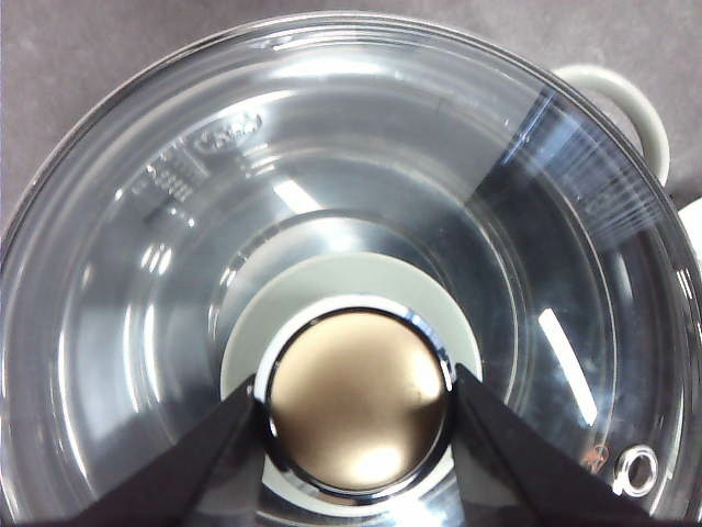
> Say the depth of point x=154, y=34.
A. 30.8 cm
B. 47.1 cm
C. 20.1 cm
A
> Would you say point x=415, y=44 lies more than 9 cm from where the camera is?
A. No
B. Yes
B
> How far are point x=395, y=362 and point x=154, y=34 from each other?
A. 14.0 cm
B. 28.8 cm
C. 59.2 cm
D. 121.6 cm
B
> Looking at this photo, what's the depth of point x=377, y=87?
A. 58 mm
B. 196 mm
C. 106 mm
B
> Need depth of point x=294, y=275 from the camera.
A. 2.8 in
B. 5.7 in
B
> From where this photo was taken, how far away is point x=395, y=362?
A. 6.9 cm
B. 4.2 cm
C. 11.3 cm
C
